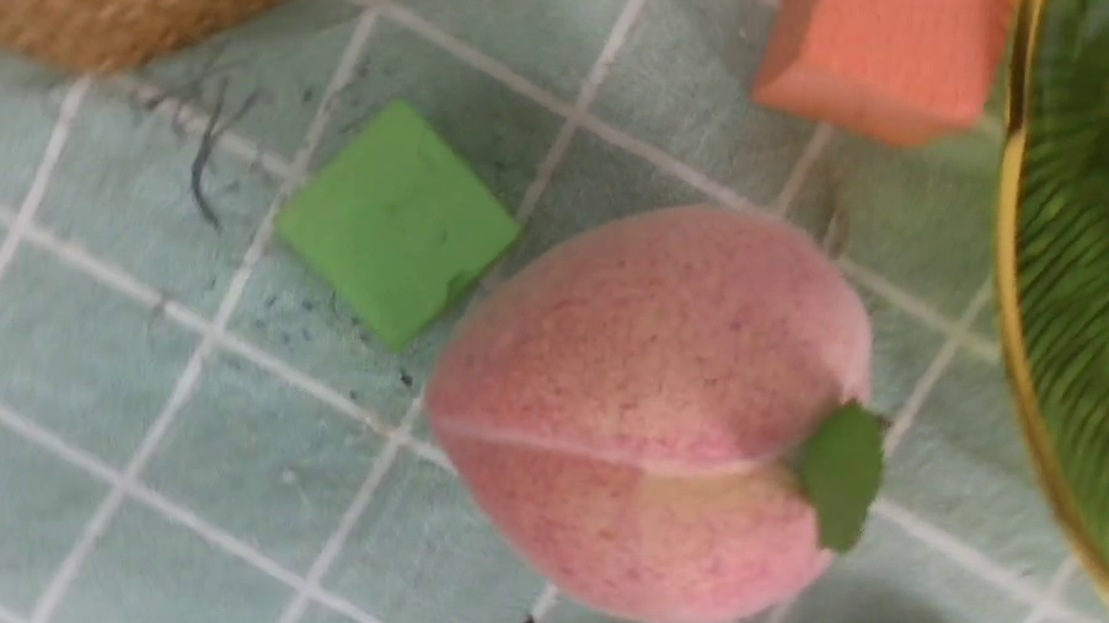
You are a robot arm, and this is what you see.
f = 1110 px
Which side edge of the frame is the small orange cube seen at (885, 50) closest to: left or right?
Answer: Right
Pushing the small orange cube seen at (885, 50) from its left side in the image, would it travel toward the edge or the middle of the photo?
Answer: The edge
